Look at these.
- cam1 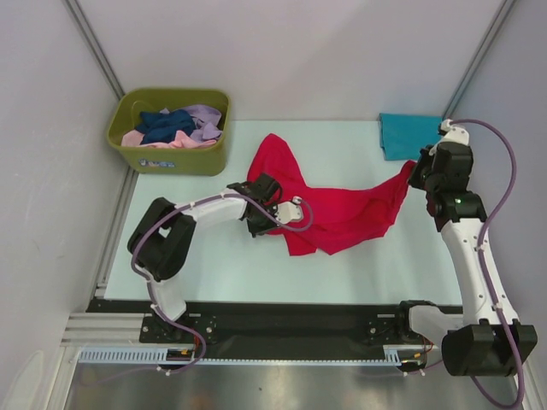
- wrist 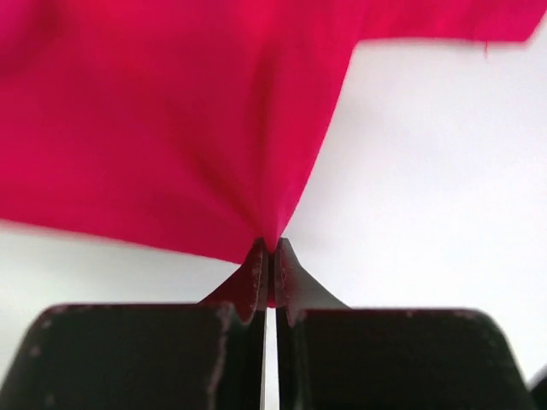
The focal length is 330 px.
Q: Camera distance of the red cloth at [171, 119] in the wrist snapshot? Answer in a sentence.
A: The depth is 164 mm.
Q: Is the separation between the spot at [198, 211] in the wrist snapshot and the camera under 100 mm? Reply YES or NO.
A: NO
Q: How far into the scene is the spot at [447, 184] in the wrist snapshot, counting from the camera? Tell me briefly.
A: Estimated at 174 mm.
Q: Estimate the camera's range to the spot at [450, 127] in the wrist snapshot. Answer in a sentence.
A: The camera is 159 mm from the spot at [450, 127] in the wrist snapshot.
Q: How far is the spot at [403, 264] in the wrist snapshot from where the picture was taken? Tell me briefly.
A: About 202 mm from the camera.
